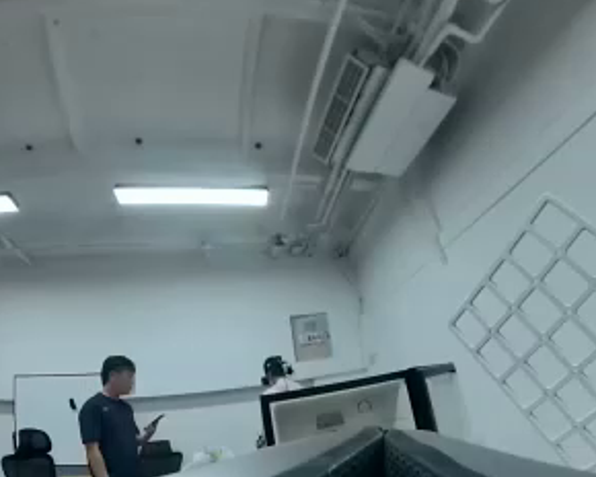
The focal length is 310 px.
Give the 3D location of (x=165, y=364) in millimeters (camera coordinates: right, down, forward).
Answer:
(-1443, 1280, 3118)

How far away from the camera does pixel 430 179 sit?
248.0cm

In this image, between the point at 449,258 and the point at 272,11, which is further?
the point at 449,258

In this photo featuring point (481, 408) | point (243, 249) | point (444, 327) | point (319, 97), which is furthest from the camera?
point (243, 249)

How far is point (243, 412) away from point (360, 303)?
1.886 m

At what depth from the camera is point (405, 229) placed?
2815 millimetres

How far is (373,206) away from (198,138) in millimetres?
1885

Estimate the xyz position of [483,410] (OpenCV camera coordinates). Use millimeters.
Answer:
(1252, 1200, 1684)

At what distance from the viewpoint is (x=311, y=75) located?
2.396m

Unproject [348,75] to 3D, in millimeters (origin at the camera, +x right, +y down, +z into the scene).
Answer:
(277, -1039, 1863)

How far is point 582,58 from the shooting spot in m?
1.138

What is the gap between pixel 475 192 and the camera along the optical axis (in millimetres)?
1956

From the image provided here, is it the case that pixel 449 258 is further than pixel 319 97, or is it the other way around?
pixel 319 97

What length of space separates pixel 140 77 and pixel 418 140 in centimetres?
216.2

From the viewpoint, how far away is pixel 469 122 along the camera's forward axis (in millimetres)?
2027

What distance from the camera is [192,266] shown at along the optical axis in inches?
146.01

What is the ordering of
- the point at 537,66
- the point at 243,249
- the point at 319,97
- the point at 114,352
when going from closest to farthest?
1. the point at 537,66
2. the point at 319,97
3. the point at 114,352
4. the point at 243,249

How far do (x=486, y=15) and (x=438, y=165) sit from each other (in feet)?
4.081

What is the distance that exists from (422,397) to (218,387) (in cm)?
289.8

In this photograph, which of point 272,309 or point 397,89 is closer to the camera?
point 397,89

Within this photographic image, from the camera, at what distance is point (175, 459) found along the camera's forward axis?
244.1 cm

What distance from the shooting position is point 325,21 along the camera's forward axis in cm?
201.7

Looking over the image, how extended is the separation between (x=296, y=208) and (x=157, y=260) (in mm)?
1746
